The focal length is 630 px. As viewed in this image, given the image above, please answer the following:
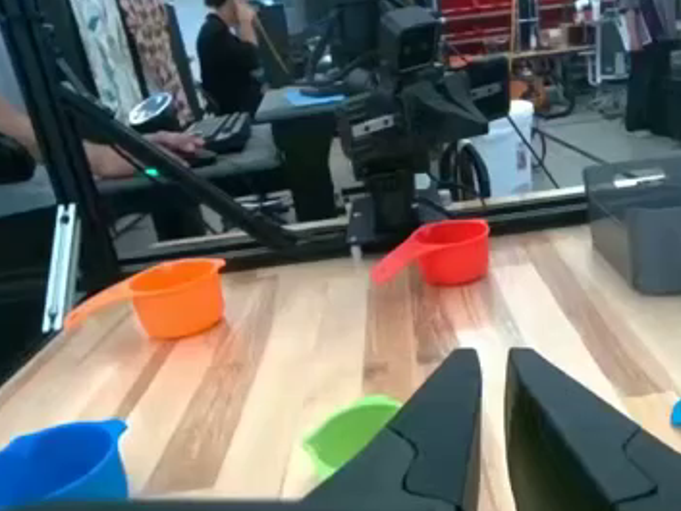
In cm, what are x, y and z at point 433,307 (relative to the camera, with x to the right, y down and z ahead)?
(7.9, 4.4, 51.9)

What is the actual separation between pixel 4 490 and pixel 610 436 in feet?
1.29

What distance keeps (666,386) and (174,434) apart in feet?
1.01

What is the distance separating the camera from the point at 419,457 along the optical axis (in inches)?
2.57

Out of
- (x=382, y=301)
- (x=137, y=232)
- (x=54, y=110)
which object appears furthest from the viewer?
(x=137, y=232)

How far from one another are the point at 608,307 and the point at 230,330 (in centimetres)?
31.1

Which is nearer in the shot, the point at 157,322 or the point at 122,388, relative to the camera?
the point at 122,388

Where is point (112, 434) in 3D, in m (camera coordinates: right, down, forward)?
(-0.127, 0.102, 0.370)

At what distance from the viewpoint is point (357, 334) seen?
1.624 ft

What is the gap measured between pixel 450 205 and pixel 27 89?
0.45 m

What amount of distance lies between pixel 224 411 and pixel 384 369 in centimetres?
11.1

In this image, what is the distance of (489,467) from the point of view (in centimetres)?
32.1

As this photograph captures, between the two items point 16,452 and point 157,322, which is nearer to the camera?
point 16,452

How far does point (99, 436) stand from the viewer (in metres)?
0.38

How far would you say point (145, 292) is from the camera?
556 mm

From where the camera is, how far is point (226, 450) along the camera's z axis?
1.245ft

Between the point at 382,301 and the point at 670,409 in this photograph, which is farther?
the point at 382,301

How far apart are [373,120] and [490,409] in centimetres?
31.0

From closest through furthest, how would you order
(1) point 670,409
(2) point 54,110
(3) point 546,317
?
(1) point 670,409 < (3) point 546,317 < (2) point 54,110

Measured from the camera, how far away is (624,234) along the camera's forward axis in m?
0.50

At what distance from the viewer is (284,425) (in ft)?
1.29

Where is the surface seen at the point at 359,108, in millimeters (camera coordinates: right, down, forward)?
(20, -134, 579)

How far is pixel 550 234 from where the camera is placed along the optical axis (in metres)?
0.63
